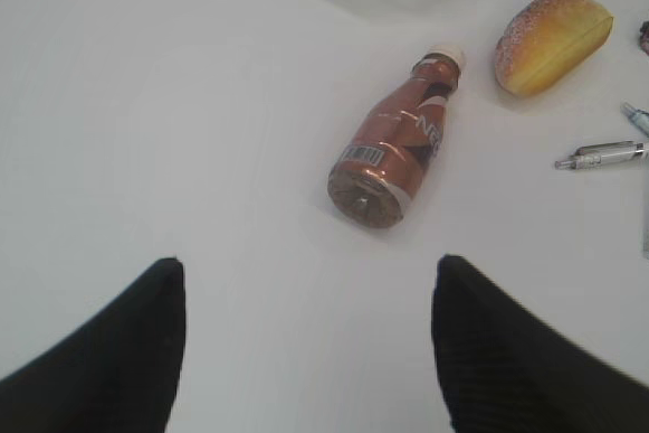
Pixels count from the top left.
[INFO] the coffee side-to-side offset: 5.9 centimetres to the right
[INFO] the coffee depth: 36.2 centimetres
